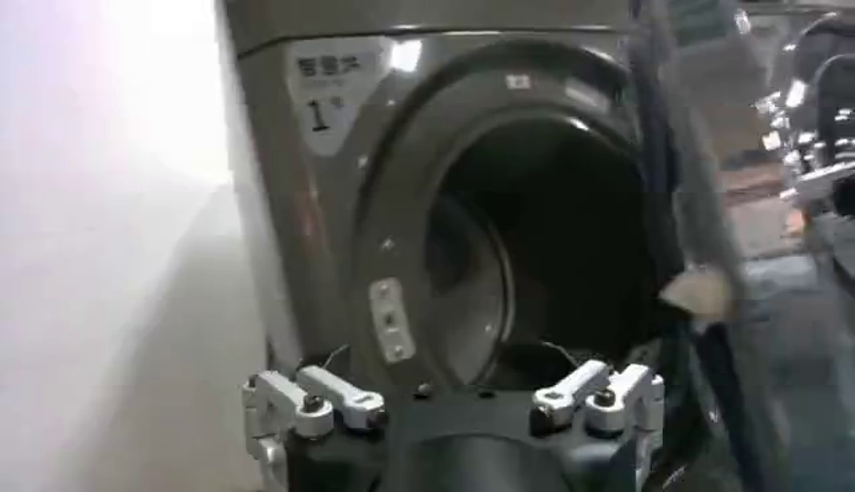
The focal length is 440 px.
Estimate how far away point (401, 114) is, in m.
0.465
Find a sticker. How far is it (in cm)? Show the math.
Position in the image: (337, 71)
Edges: (339, 37), (344, 140)
Size in pixels = √((344 - 339)² + (140 - 37)²) = 103 px
Physical size ≈ 10.8 cm
Distance from the camera = focal length · physical size / size in pixels = 440 · 10.8 / 103 = 46.1 cm
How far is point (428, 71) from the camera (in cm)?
48.1
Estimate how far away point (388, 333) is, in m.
0.442
